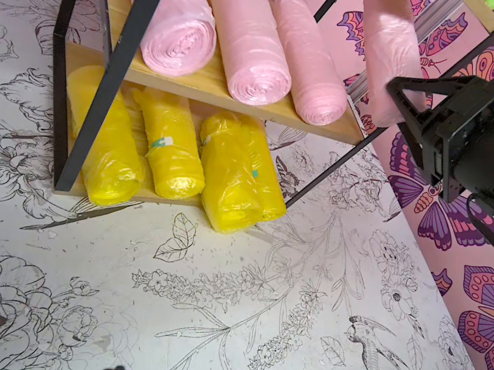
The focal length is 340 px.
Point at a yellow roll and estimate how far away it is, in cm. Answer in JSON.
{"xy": [231, 201], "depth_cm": 39.7}
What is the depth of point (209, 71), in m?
0.29
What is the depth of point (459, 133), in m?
0.26
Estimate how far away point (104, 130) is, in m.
0.33
